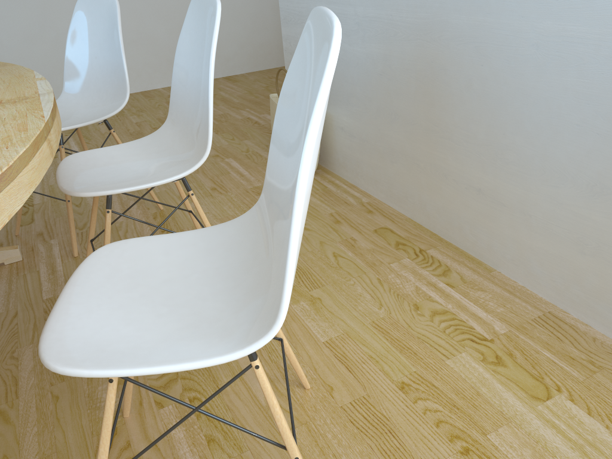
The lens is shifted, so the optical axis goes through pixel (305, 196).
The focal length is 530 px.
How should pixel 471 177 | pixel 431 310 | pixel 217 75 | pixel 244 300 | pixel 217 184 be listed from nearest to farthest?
1. pixel 244 300
2. pixel 431 310
3. pixel 471 177
4. pixel 217 184
5. pixel 217 75

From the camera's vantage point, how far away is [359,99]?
2187 mm

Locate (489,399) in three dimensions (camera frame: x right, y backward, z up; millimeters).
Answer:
(427, -1229, -473)

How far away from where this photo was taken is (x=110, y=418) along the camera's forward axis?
841 millimetres

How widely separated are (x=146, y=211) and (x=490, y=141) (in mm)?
1482

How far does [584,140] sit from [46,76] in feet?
13.6

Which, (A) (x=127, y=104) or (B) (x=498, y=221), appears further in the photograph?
(A) (x=127, y=104)

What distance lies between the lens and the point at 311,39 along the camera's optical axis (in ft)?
2.76

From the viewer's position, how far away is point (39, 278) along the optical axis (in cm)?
189

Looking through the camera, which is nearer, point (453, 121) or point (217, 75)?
point (453, 121)

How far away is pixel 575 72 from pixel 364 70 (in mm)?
945

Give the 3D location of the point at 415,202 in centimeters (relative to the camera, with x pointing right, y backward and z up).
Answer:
(42, -202, -3)

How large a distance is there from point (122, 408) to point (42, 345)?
593 millimetres

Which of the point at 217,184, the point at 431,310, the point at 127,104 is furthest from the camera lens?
the point at 127,104

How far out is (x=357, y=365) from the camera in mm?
1364

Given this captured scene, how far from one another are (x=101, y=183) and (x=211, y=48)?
468 mm

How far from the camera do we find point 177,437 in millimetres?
1202

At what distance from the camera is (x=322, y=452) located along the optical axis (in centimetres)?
113

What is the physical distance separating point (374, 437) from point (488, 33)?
3.61 feet

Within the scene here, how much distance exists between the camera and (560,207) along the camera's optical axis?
1415 millimetres

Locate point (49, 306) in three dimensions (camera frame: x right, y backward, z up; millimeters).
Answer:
(-833, -1722, -359)

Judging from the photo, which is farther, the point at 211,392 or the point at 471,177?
the point at 471,177

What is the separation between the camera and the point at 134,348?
0.79 metres
